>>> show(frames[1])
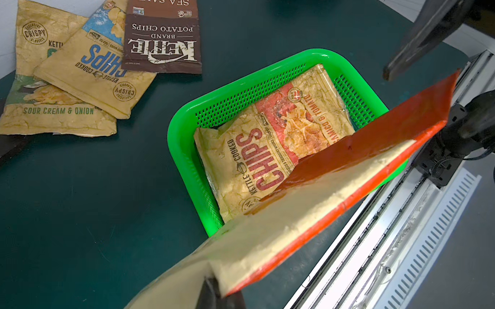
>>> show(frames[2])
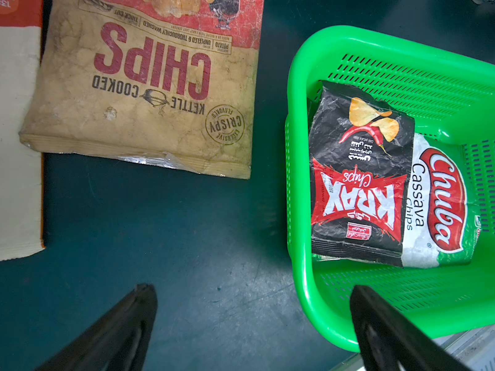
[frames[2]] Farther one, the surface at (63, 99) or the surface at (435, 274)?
The surface at (435, 274).
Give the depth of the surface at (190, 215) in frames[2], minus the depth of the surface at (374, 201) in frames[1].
-271mm.
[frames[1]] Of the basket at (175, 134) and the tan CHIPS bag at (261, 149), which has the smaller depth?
The basket.
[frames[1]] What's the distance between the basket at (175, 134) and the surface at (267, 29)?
384mm.
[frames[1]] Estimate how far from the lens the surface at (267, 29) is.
616mm.
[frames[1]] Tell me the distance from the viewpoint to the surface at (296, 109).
474mm.
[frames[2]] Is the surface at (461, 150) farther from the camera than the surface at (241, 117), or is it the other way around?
The surface at (461, 150).
